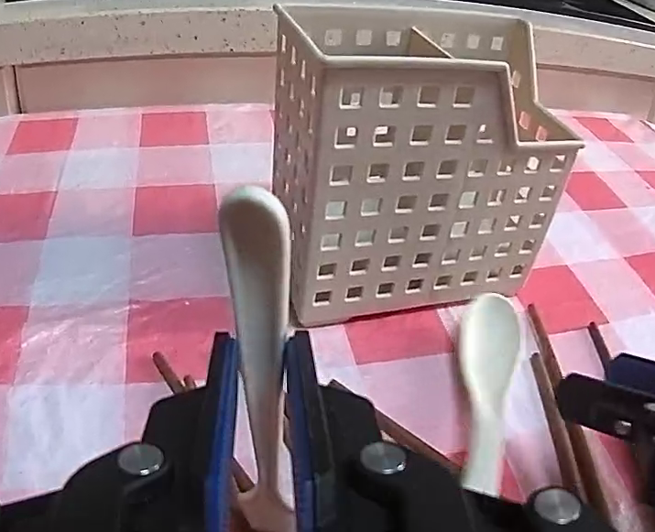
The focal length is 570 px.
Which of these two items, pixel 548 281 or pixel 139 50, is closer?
pixel 548 281

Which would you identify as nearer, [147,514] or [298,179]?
[147,514]

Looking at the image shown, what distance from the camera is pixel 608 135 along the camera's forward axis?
54.9 cm

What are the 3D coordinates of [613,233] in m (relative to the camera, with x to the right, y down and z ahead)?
(0.224, -0.021, 0.402)

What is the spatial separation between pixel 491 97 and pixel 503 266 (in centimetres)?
11.1

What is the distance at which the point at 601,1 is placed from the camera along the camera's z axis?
26.17 inches

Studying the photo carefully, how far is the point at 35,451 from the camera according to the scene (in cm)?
21.5

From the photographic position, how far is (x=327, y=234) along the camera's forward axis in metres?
0.257

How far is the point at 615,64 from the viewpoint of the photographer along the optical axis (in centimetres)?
54.8

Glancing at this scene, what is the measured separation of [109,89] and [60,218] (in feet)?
0.544

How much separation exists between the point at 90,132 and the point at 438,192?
311 mm

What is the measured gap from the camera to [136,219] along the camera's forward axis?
1.149 ft

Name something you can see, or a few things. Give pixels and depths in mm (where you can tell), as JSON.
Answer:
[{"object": "slotted caddy", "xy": [410, 196], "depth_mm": 256}, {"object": "white spoon", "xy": [255, 270]}]

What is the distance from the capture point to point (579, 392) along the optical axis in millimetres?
196

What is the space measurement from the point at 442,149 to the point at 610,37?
0.439 metres

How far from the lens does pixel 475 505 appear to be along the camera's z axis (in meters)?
0.077

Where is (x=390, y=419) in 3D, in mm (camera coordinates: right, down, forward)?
(30, 70, 252)

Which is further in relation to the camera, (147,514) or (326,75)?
(326,75)
